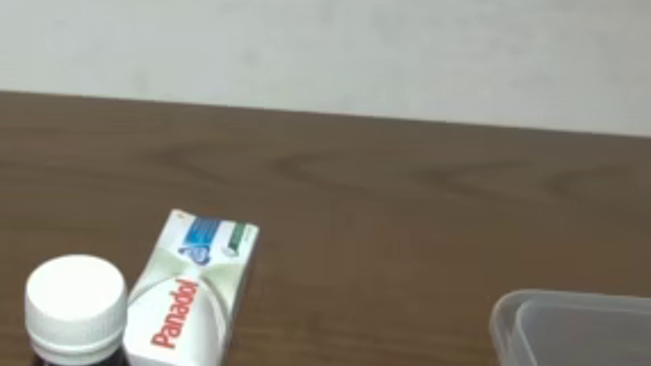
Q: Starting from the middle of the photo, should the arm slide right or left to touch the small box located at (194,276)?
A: Left.
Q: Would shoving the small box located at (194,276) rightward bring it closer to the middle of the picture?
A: Yes.
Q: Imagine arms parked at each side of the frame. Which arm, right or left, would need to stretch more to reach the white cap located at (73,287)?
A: Right.
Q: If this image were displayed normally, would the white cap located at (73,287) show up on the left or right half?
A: Left.
